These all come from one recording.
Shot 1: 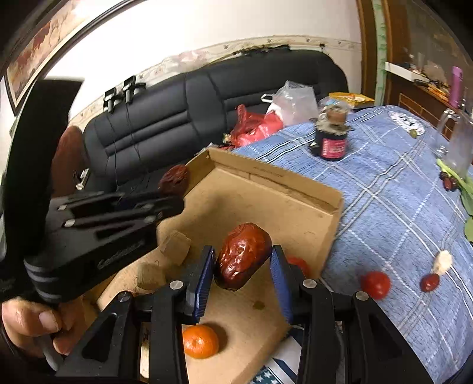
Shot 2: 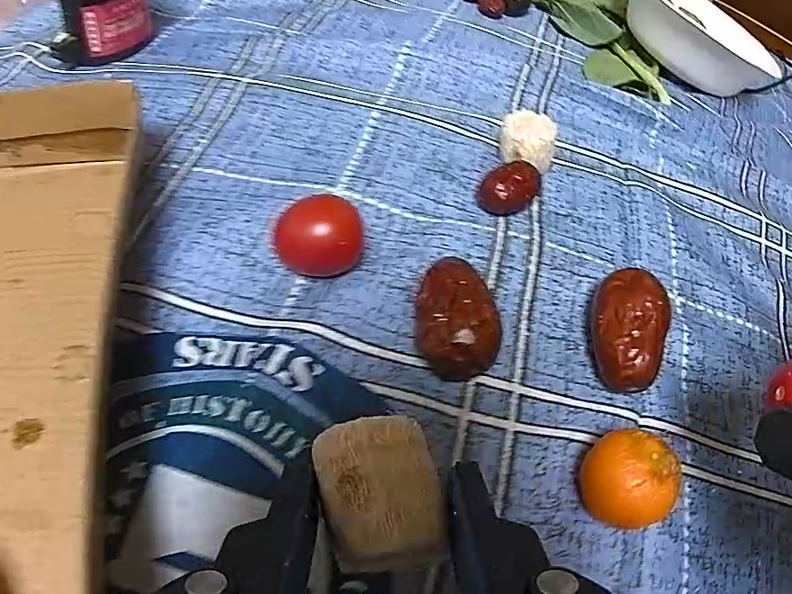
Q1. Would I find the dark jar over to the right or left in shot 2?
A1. left

